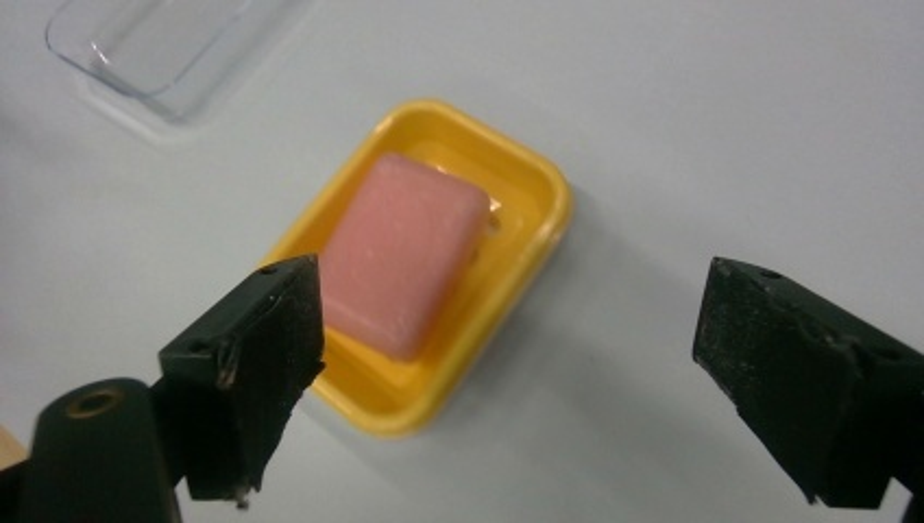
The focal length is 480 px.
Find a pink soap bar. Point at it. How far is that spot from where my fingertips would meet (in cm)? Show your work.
Where the fingertips would meet: pixel (498, 288), depth ≈ 11.2 cm
Pink soap bar: pixel (395, 256), depth ≈ 18.4 cm
Forward = object depth − fingertip depth = 18.4 − 11.2 = 7.2 cm
Right of the fingertips ≈ -3.4 cm
Down from the fingertips ≈ -0.8 cm
Total distance = √(forward² + right² + down²) = √(7.2² + (-3.4)² + (-0.8)²) = 8.0 cm
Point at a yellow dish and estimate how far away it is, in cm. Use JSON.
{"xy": [386, 393], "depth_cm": 19.7}
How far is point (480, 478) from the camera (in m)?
0.196
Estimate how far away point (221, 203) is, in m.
0.247
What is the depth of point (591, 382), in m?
0.204
